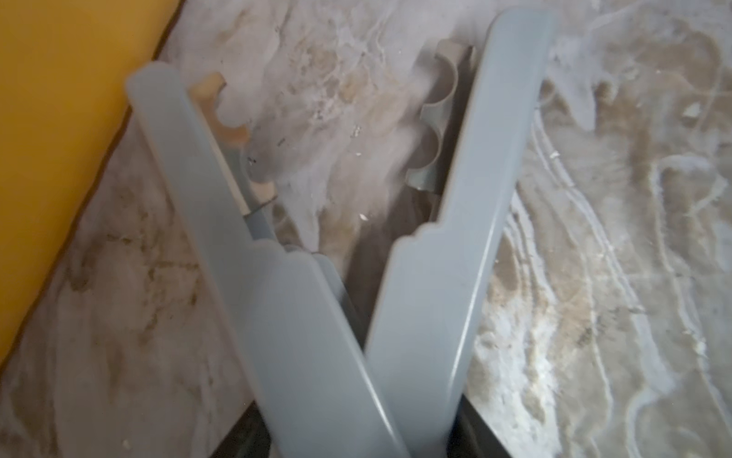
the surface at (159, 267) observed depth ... 10.5 cm
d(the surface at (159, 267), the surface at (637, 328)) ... 15.3 cm
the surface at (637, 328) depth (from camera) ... 9.4 cm
